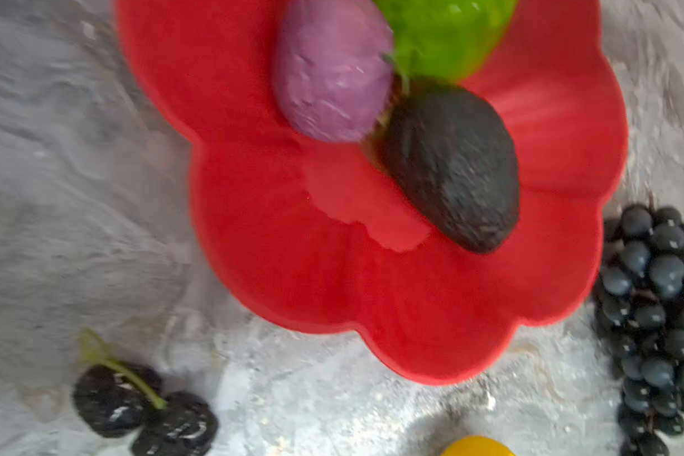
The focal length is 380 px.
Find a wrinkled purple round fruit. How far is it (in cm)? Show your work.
Position in the image: (332, 73)
Endpoints: (273, 65), (391, 65)
Size in the image = 391 − 273 = 118 px
Actual size ≈ 5.0 cm
Depth = focal length × actual size / size in the image = 380 × 5.0 / 118 = 16.1 cm
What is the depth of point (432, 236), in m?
0.225
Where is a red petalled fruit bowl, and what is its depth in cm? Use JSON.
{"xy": [324, 252], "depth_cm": 18.6}
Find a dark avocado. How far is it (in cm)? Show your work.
Position in the image: (447, 147)
Endpoints: (401, 104), (517, 220)
Size in the image = √((517 − 401)² + (220 − 104)²) = 164 px
Actual size ≈ 8.1 cm
Depth = focal length × actual size / size in the image = 380 × 8.1 / 164 = 18.8 cm
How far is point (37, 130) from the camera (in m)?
0.153
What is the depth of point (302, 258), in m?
0.175
